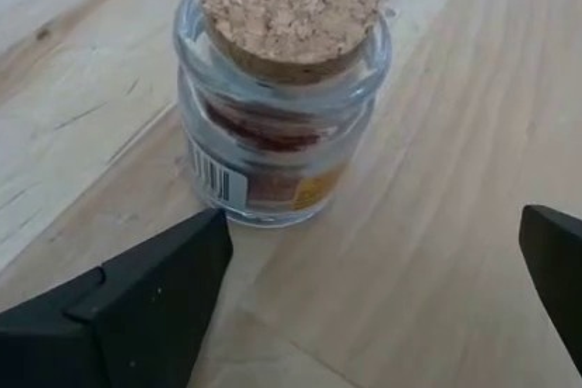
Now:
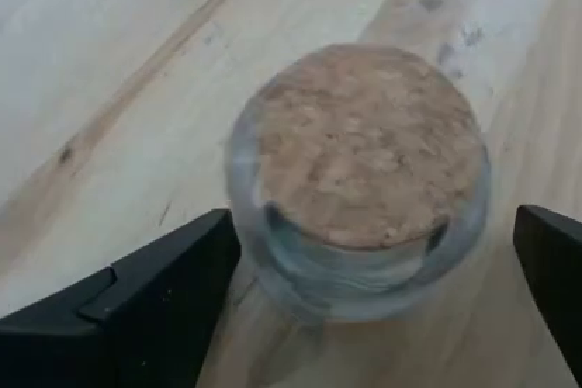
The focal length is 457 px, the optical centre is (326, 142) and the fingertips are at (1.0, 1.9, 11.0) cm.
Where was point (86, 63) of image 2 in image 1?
out of view
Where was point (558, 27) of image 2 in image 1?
out of view
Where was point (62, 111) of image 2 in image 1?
out of view
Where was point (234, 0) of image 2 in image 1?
out of view
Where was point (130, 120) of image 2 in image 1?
[106, 11]
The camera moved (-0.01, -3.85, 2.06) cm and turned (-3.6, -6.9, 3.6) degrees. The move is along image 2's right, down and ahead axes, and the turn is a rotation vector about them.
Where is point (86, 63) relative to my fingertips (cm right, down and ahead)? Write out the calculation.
Same point in image 1: out of view, so can't triangulate
Estimated depth ≈ 13.0 cm
Right of the camera = (x − centre x) × depth / focal length = (86 − 326) × 13.0 / 457 = -6.8 cm
Down from the camera = (y − centre y) × depth / focal length = (63 − 142) × 13.0 / 457 = -2.2 cm
From the fingertips = (right, down, depth) − fingertips = (-6.8, -2.2, 13.0) − (1.0, 1.9, 11.0) = (-7.8, -4.1, 2.0) cm
Between the fingers? no
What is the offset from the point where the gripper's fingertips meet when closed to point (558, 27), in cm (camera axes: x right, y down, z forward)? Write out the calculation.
Same point in image 1: out of view, so can't triangulate
Estimated depth ≈ 14.8 cm
Right of the camera = (x − centre x) × depth / focal length = (558 − 326) × 14.8 / 457 = 7.5 cm
Down from the camera = (y − centre y) × depth / focal length = (27 − 142) × 14.8 / 457 = -3.7 cm
From the fingertips = (right, down, depth) − fingertips = (7.5, -3.7, 14.8) − (1.0, 1.9, 11.0) = (6.5, -5.6, 3.8) cm
Between the fingers? no
